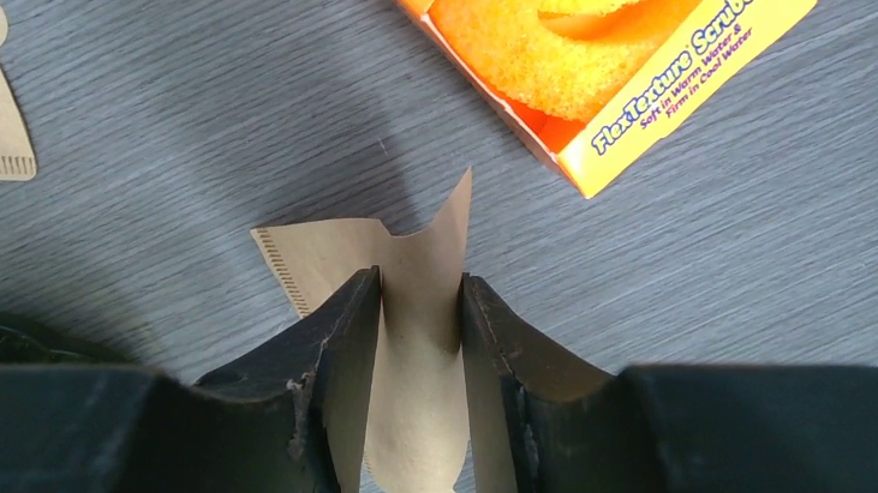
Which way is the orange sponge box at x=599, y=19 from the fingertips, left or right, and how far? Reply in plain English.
The side-to-side move that centers the gripper on the orange sponge box at x=599, y=19 is 4.7 centimetres right.
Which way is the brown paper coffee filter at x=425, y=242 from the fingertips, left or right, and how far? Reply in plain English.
The side-to-side move that centers the gripper on the brown paper coffee filter at x=425, y=242 is 0.3 centimetres right.
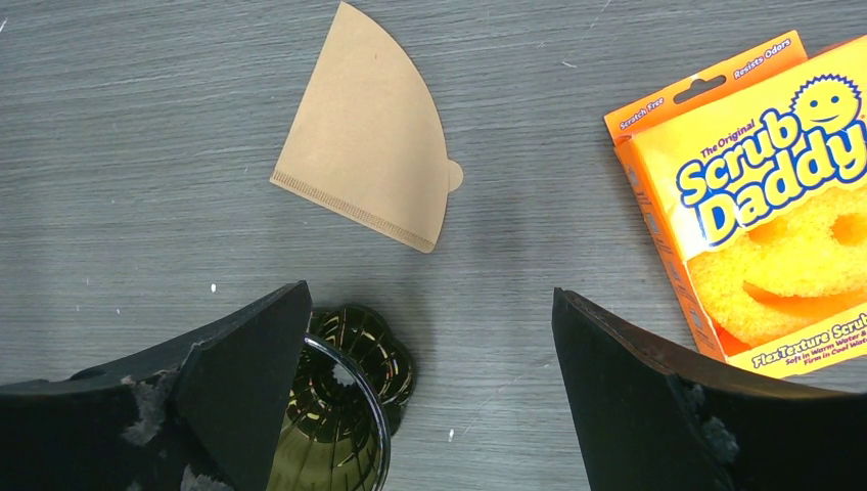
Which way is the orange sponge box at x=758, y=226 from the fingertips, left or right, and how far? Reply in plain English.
The side-to-side move that centers the gripper on the orange sponge box at x=758, y=226 is 15.1 centimetres right.
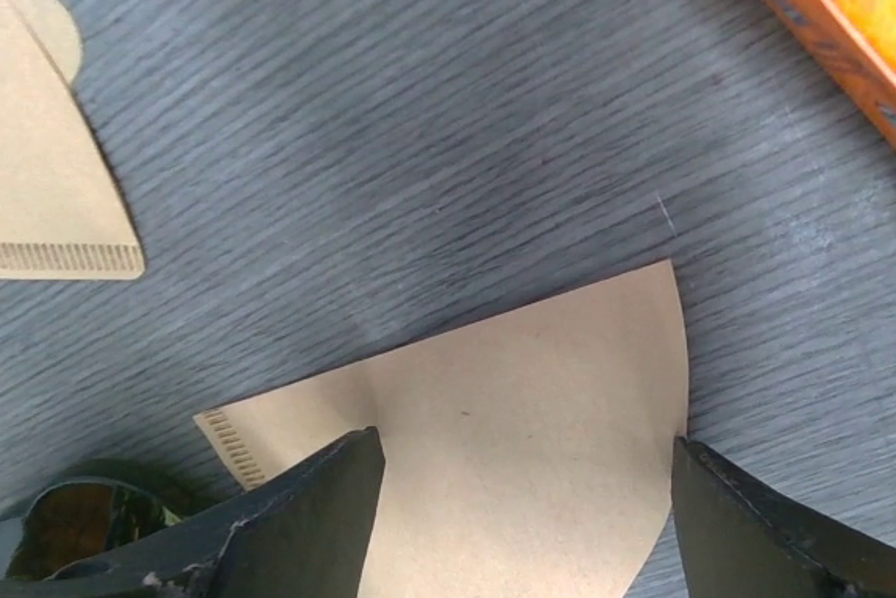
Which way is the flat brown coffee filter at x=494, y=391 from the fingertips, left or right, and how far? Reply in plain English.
The side-to-side move that centers the gripper on the flat brown coffee filter at x=494, y=391 is 0.6 centimetres left.
